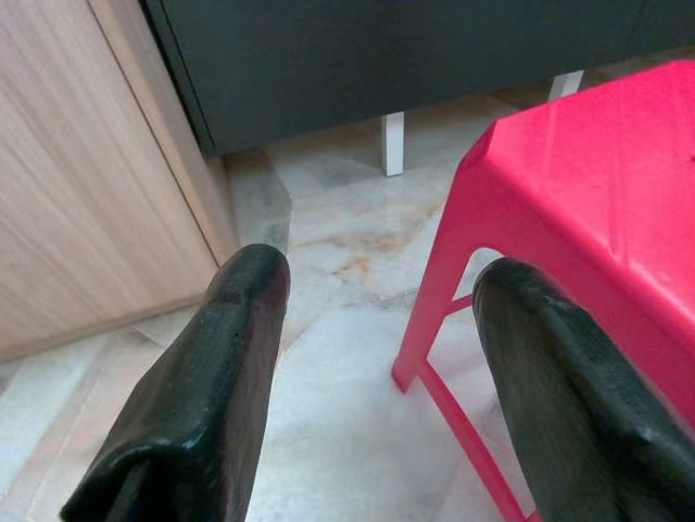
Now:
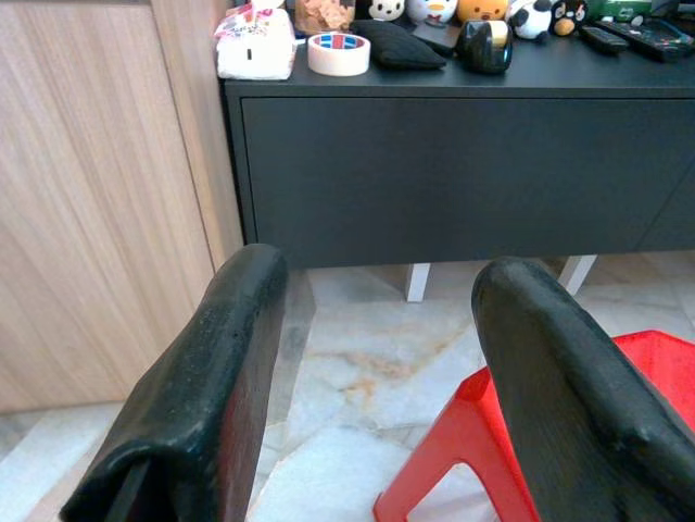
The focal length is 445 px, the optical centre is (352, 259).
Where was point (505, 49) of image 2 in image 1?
out of view
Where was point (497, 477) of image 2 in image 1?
[519, 231]
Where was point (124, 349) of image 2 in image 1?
[78, 256]
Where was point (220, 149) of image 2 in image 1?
out of view
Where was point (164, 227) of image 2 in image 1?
[66, 70]
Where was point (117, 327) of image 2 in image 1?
[60, 228]
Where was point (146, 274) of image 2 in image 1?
[67, 146]
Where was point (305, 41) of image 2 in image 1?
out of view
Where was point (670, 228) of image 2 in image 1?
[657, 20]
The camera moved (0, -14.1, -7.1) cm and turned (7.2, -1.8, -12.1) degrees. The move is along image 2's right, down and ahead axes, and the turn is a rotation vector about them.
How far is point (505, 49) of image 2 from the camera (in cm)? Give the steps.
Same point in image 1: out of view, so can't triangulate
Depth by eye ≈ 66.0 cm
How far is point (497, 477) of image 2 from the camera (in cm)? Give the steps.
Same point in image 1: (519, 231)
Lens distortion: small
With the camera's turn undone = (519, 231) rotated by (-7.2, 1.8, 12.1) degrees = (532, 324)
Disparity in y = 324 - 477 = -153 px
Pixels from centre = 324 - 259 = 65 px
Depth = (focal length · move down - pixels from centre · move ahead) / disparity = (445 · (-14.1) - 65 · (-7.1)) / (-153) = (-6274.5 - (-461.5)) / (-153) = -5813 / (-153) = 38.0 cm
